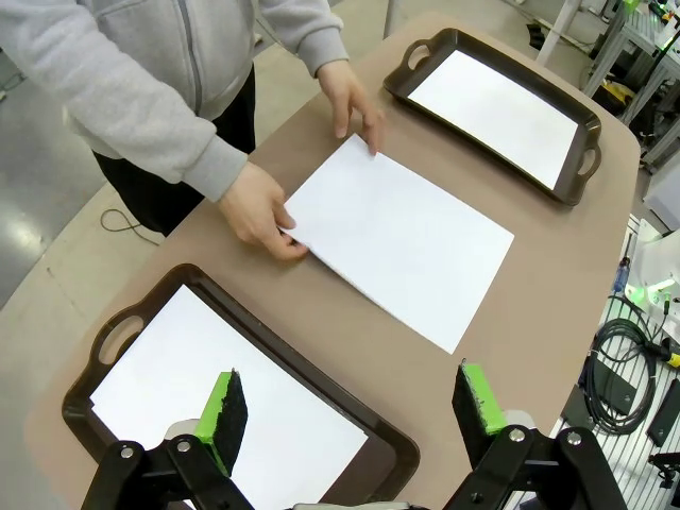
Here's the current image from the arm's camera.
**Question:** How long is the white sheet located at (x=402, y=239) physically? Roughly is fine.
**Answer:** 0.31 m

